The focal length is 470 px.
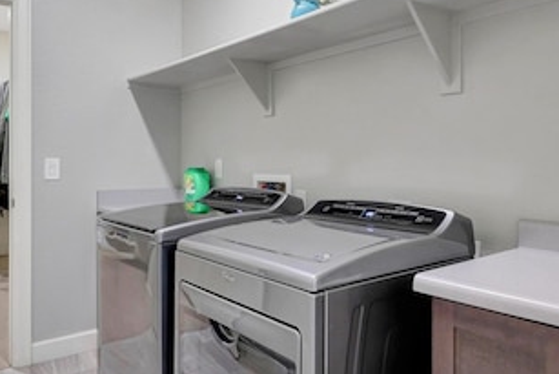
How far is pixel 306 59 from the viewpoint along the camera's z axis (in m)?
2.18

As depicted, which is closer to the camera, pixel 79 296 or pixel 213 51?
pixel 213 51

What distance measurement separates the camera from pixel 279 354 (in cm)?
118

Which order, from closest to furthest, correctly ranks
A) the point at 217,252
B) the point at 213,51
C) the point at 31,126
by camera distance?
1. the point at 217,252
2. the point at 213,51
3. the point at 31,126

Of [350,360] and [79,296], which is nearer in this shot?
[350,360]

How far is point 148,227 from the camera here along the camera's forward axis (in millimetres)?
1706

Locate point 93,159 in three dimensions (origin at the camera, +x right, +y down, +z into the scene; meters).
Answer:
(-1.10, -0.17, 2.88)

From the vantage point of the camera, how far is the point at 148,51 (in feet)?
10.0

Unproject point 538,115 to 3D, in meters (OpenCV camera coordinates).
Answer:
(0.78, -0.22, 1.39)

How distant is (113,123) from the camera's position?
2945mm

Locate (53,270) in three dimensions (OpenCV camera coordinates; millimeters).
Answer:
(-1276, 470, 2769)

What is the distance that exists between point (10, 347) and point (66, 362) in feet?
1.02

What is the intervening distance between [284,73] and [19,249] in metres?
1.74

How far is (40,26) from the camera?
8.82 feet

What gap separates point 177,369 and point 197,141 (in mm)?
1718

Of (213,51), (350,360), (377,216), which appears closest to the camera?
(350,360)

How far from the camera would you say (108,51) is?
291 centimetres

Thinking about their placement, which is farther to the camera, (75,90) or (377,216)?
(75,90)

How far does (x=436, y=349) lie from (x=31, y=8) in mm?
2714

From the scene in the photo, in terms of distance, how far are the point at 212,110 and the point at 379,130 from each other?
1.32m

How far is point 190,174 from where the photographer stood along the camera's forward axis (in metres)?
2.89

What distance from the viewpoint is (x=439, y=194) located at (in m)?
1.64

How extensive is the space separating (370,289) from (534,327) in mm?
389
